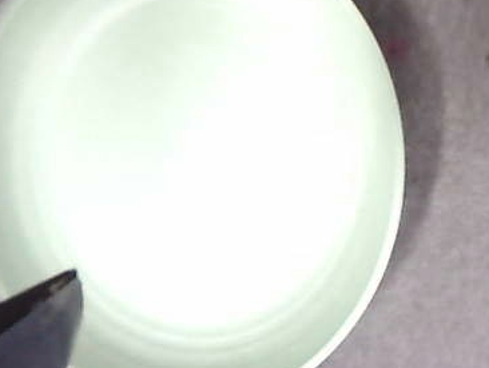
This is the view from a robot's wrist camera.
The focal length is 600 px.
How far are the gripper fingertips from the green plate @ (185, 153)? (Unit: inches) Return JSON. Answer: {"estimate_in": 6.2}
